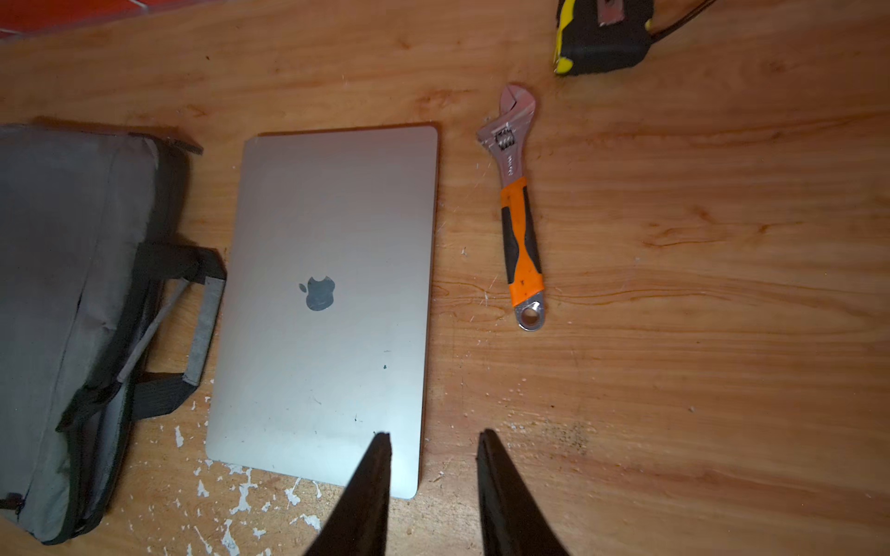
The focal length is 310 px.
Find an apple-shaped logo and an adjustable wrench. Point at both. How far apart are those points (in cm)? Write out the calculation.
Apple-shaped logo: at (318, 292), depth ≈ 30.7 cm
Adjustable wrench: at (518, 211), depth ≈ 26.1 cm
Offset across the image ≈ 19.6 cm
Depth offset = 30.7 - 26.1 = 4.6 cm
Straight-line distance = √(offset across the image² + depth offset²) = √(19.6² + 4.6²) = 20.1 cm
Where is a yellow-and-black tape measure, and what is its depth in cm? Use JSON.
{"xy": [600, 38], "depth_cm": 24.8}
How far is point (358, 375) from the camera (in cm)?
28.9
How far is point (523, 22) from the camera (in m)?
0.289
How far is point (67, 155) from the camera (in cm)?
37.8
